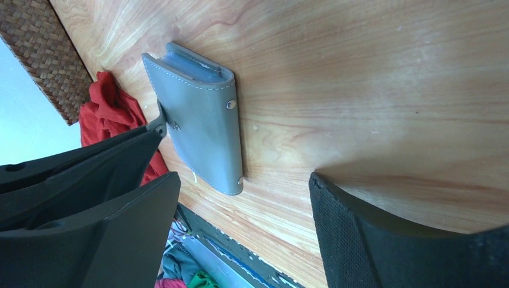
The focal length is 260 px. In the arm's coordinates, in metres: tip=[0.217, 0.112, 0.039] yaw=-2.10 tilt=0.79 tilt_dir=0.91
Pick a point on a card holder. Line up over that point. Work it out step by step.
Card holder: pixel (193, 83)
Going straight down, the gripper lands at: (274, 151)
Error right in the image ≈ -0.046 m
Error up in the image ≈ 0.039 m
Image right, in the arm's axes = (cos(yaw), sin(yaw)) = (cos(-2.10), sin(-2.10)) = (-0.505, -0.863)
Image up, in the arm's axes = (-sin(yaw), cos(yaw)) = (0.863, -0.505)
Move = error right * image right + error up * image up = -0.046 * (-0.505, -0.863) + 0.039 * (0.863, -0.505) = (0.057, 0.020) m
New position = tip + move = (0.217, 0.112) + (0.057, 0.020) = (0.274, 0.132) m
Length of the move = sqrt(0.057^2 + 0.020^2) = 0.060 m
Already lined up (within 0.02 m)? 0.060 >= 0.02, so no
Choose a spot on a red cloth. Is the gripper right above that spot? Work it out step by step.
Red cloth: pixel (110, 114)
Going straight down, the gripper lands at: (274, 151)
Error right in the image ≈ -0.278 m
Error up in the image ≈ -0.108 m (as if seen from straight overhead; perspective puts the point's pixel above the landing spot)
Image right, in the arm's axes = (cos(yaw), sin(yaw)) = (cos(-2.10), sin(-2.10)) = (-0.505, -0.863)
Image up, in the arm's axes = (-sin(yaw), cos(yaw)) = (0.863, -0.505)
Move = error right * image right + error up * image up = -0.278 * (-0.505, -0.863) + (-0.108) * (0.863, -0.505) = (0.047, 0.294) m
New position = tip + move = (0.217, 0.112) + (0.047, 0.294) = (0.264, 0.406) m
Length of the move = sqrt(0.047^2 + 0.294^2) = 0.298 m
Lined up (within 0.02 m)? 0.298 >= 0.02, so no
